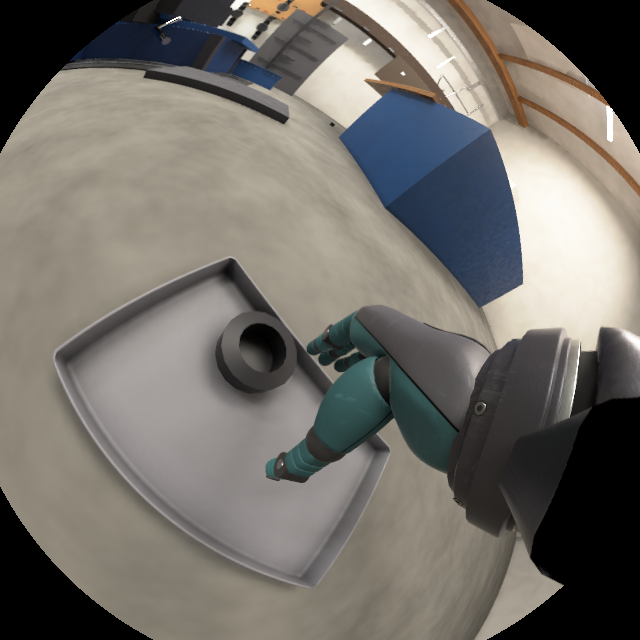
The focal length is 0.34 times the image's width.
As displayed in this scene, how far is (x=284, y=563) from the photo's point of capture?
0.443ft

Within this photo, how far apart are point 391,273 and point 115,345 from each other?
0.68 m

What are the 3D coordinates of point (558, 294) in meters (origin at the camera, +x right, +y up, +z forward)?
(3.781, 0.404, 1.920)

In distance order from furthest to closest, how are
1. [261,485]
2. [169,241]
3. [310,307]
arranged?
[310,307] > [169,241] > [261,485]

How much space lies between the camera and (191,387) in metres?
0.19

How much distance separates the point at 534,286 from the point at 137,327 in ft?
14.16

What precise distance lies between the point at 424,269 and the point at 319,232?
2.396ft

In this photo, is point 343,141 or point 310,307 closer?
point 310,307

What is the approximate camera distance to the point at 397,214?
3.560 feet

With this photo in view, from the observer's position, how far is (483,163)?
0.71 m

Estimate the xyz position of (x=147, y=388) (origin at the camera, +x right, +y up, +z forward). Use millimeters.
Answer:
(-165, -66, 155)

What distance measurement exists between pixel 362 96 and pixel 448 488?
17.557 ft

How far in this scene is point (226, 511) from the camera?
14.3cm

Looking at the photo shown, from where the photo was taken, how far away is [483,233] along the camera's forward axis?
121.7 cm

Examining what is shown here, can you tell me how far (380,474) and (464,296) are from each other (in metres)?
1.99

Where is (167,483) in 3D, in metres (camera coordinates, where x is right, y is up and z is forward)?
(-0.141, -0.151, 0.125)

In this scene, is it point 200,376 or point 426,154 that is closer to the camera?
point 200,376

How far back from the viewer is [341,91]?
8.177ft

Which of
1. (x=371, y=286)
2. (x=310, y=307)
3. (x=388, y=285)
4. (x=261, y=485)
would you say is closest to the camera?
(x=261, y=485)

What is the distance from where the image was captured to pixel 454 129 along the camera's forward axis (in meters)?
0.68

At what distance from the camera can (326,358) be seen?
202 millimetres

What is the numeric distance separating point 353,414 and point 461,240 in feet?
5.61

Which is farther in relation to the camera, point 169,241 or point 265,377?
point 169,241
